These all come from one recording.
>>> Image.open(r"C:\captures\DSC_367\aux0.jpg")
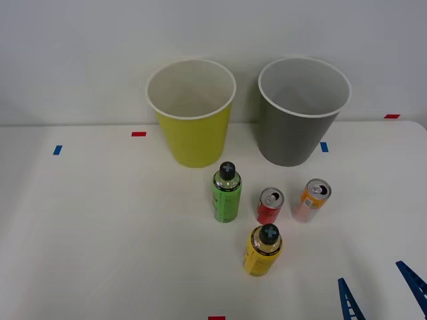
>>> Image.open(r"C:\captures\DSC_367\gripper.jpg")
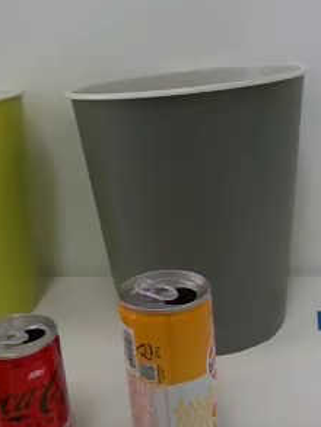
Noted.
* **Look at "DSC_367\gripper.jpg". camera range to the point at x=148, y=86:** 0.591 m
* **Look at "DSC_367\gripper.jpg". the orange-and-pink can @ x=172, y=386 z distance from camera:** 0.310 m
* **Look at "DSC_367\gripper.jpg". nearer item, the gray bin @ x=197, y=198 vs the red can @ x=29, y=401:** the red can
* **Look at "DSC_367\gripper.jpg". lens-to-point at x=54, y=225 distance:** 0.675 m
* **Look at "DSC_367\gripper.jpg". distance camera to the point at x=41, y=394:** 0.328 m
